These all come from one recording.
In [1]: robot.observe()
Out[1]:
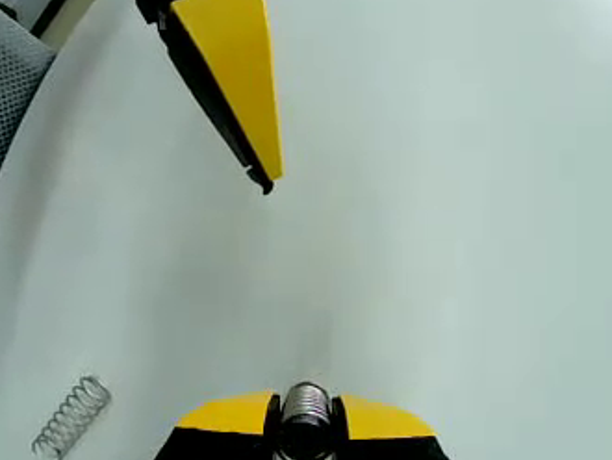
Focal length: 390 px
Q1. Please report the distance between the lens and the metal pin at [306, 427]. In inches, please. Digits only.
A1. 3.6

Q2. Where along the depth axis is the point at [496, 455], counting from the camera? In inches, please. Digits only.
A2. 5.5

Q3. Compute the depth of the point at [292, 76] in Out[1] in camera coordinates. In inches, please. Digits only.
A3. 7.2

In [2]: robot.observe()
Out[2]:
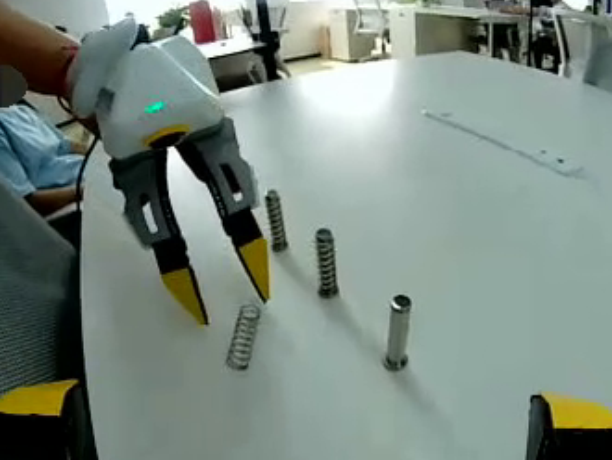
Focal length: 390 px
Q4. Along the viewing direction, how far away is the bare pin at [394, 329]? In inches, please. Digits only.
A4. 8.9

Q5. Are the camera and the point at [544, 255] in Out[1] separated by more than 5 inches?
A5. yes

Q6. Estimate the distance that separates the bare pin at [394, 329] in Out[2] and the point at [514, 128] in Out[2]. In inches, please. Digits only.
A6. 19.6

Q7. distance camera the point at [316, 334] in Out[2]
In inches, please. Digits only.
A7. 10.9

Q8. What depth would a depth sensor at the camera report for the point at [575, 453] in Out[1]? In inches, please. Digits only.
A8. 5.3

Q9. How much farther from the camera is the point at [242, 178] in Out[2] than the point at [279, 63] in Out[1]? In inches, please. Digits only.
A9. 3.2

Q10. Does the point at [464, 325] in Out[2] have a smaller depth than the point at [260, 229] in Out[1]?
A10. no

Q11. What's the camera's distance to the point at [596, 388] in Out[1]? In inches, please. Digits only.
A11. 5.6

